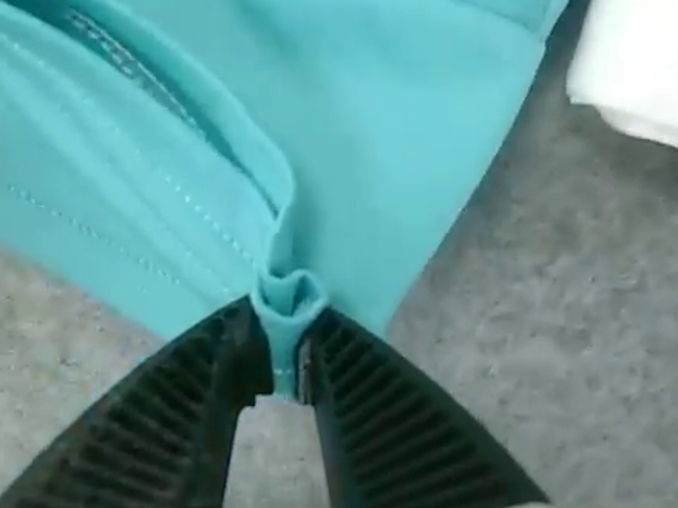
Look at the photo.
Looking at this photo, what's the depth of pixel (314, 332)? (Unit: cm)
12.3 cm
Say how far the teal shirt located at (223, 48) is from pixel (482, 386). (Unit: cm)
11.2 cm
what depth is pixel (482, 386) at
(Unit: cm)
19.5 cm
